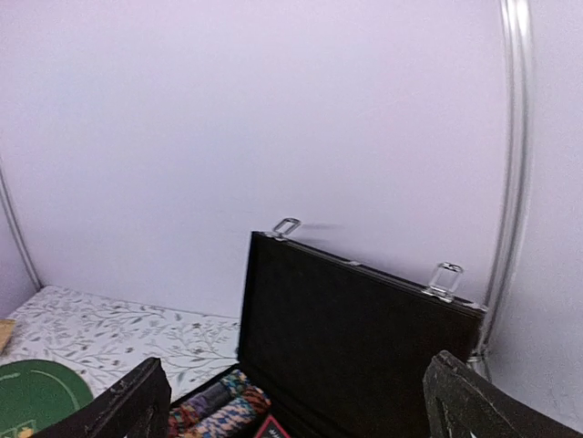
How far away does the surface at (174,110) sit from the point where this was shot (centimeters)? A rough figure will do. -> ~45 centimeters.
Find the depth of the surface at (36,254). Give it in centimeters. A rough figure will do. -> ~72 centimeters.
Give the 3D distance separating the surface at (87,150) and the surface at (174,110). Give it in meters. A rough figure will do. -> ~0.24 meters.
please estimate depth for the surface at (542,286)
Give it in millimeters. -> ~300 millimeters.
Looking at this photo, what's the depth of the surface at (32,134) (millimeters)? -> ~551 millimeters.
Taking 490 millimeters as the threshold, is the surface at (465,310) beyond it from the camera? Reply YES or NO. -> NO.
